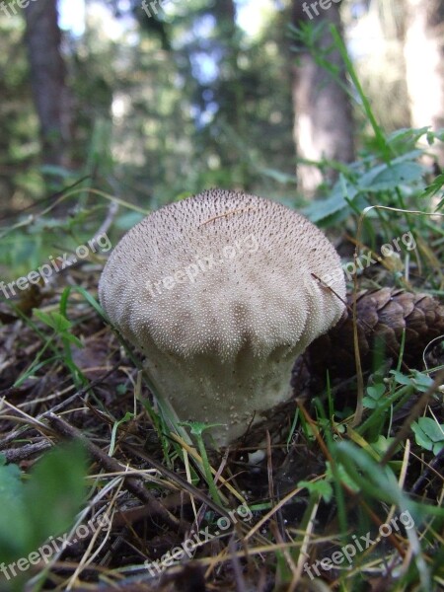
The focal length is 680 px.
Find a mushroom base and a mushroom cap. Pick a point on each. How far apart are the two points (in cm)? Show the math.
Mushroom base: at (222, 392), depth: about 17.6 cm
Mushroom cap: at (223, 302), depth: about 15.4 cm
Gap across the image: about 2.4 cm
Depth gap = 17.6 - 15.4 = 2.2 cm
Total distance = sqrt(gap across the image^2 + depth gap^2) = sqrt(2.4^2 + 2.2^2) = 3.3 cm
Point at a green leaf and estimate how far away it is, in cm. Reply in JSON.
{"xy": [55, 491], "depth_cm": 12.0}
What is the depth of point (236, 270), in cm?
15.5
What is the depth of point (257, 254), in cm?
15.8
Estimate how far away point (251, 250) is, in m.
0.16
